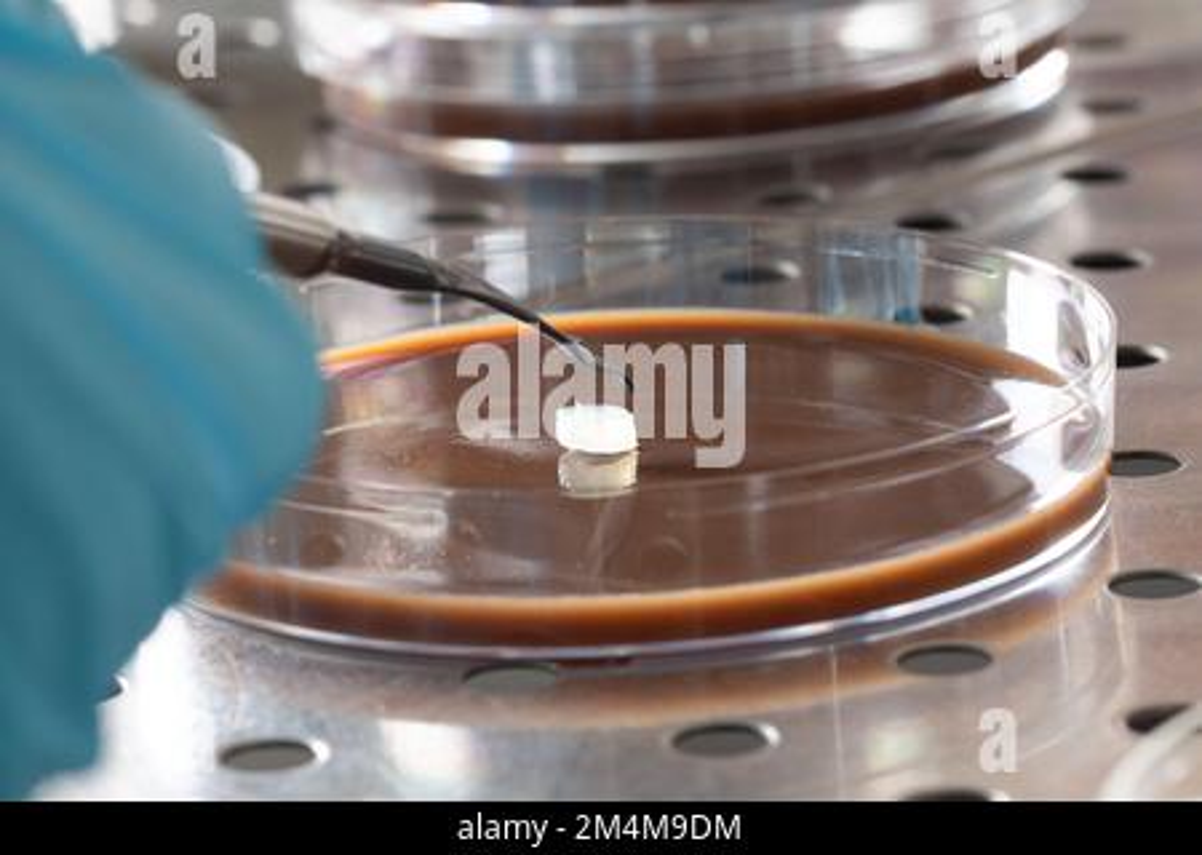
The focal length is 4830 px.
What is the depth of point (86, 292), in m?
0.36
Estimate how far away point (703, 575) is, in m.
0.43
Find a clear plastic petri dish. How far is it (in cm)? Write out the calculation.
Position in the image: (735, 460)
Edges: (239, 541), (1112, 380)
Apparent span = √((1112 − 239)² + (541 − 380)²) = 888 px
True span ≈ 8.2 cm
Distance from the camera = focal length × true span / apparent span = 4830 × 8.2 / 888 = 44.6 cm
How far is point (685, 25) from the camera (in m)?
0.57
